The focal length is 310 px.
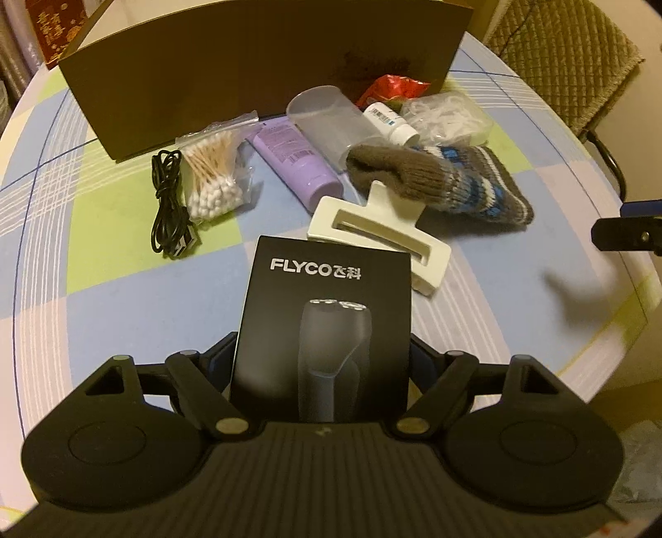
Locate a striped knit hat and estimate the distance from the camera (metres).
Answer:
(439, 186), 0.152 metres

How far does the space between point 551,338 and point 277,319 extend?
0.20 metres

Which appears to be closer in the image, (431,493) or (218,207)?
(431,493)

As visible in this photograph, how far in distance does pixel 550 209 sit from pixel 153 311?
0.34m

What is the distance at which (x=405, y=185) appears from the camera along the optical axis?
153 millimetres

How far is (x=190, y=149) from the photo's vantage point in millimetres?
215

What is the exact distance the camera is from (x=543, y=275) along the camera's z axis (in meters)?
0.20

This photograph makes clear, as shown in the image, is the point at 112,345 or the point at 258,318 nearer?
the point at 258,318

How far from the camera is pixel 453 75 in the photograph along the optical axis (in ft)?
1.01

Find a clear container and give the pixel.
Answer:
(331, 120)

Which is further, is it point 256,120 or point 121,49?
point 256,120

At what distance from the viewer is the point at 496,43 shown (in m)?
0.64

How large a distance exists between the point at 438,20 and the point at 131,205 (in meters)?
0.29

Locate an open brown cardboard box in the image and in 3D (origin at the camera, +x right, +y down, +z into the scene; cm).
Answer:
[257,62], at (-4.9, -14.9, 19.1)

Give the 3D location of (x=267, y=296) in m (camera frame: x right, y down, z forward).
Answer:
(-0.023, 0.013, 0.123)

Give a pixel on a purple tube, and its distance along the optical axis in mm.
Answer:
[298,162], 197 mm

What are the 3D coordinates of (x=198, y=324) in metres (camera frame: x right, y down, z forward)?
(-0.075, 0.037, 0.173)

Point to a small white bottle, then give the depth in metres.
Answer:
(391, 122), 0.223 metres

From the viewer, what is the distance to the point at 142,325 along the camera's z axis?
0.554 ft

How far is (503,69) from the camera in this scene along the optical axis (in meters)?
0.34

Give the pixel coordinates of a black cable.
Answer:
[170, 203]

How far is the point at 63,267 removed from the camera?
0.18 metres

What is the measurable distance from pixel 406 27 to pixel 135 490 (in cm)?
29.6
